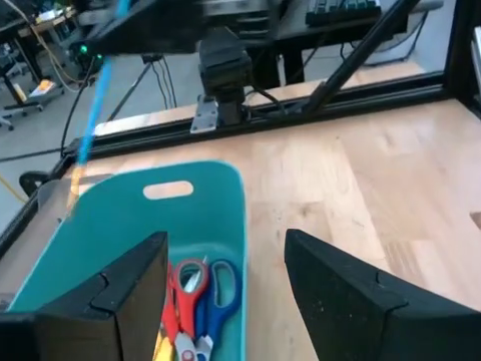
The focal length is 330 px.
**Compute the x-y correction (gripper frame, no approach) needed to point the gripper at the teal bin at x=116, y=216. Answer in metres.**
left 0.104; down 0.114

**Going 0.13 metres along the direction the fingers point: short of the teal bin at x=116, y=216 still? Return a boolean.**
true

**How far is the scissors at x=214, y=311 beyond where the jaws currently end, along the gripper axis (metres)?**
0.165

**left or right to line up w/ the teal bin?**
left

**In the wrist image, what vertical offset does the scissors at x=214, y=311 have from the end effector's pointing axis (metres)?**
down 0.175

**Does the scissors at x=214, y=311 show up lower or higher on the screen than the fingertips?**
lower

